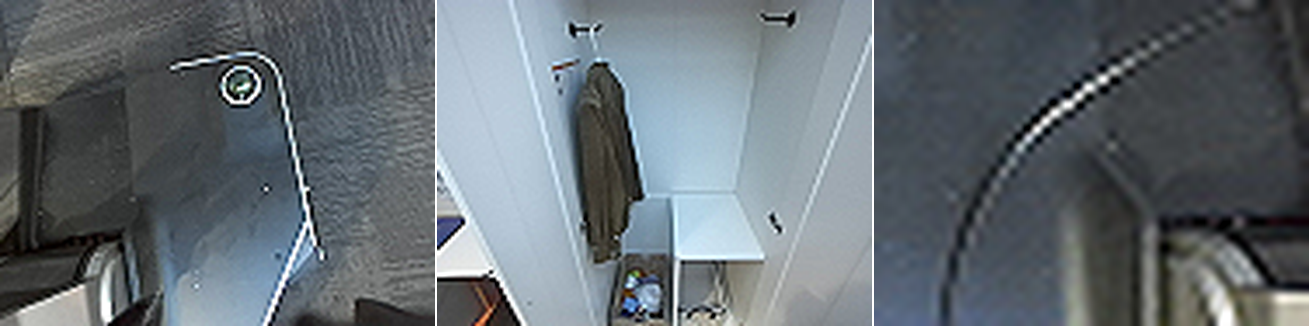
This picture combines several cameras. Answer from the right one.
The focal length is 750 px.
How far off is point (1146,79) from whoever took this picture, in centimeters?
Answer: Roughly 56.0 cm.
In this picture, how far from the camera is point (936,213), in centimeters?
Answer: About 42.5 cm from the camera.
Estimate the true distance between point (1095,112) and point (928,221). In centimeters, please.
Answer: Somewhere around 13.3 cm.
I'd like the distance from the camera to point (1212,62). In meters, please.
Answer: Looks like 0.591 m.
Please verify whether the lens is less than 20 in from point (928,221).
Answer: yep
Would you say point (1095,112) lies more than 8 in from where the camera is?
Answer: yep
